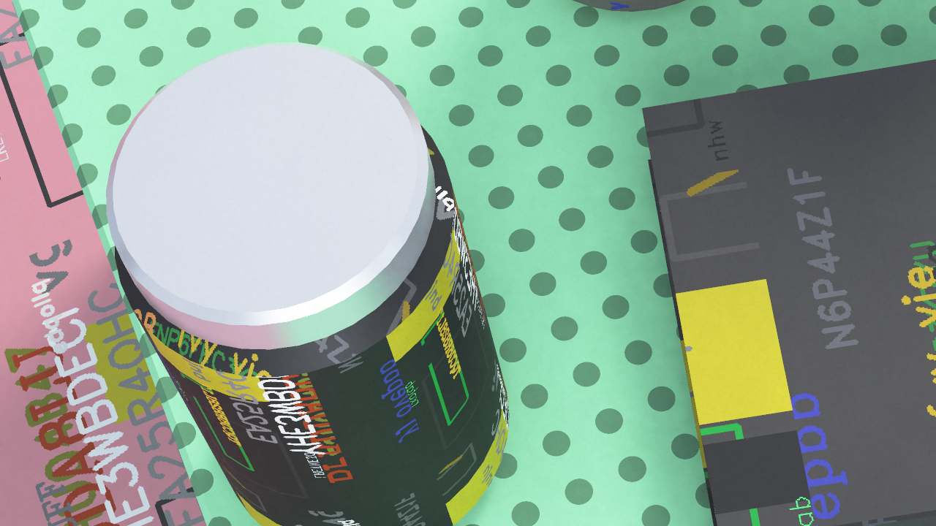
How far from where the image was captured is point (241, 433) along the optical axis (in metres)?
0.51

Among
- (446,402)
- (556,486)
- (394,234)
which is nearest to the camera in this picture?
(394,234)

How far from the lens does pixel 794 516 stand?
1.773 feet

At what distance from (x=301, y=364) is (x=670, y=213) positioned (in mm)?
139

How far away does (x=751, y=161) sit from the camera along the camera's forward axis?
0.59 meters

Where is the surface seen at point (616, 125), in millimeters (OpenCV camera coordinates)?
(40, -38, 630)

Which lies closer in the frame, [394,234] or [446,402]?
[394,234]

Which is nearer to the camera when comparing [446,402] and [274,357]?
[274,357]

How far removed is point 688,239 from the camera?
22.80 inches

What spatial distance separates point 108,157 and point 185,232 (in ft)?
0.58

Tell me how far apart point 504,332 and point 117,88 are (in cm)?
13.9

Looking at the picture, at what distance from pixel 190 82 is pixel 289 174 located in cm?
3.3

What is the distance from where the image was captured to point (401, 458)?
1.734 feet

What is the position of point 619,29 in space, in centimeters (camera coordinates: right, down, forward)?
(4.2, -6.5, 64.5)

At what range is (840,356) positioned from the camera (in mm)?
558

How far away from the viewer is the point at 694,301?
0.57 meters

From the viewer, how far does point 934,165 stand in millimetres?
580

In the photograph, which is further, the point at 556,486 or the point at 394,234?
the point at 556,486

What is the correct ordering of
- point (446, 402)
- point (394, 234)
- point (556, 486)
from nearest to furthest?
point (394, 234)
point (446, 402)
point (556, 486)

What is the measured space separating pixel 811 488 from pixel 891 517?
0.78 inches

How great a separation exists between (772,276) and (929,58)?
0.10m

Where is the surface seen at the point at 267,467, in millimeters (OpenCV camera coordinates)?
(-46, 47, 527)

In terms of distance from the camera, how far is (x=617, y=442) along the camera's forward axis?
58.5 centimetres
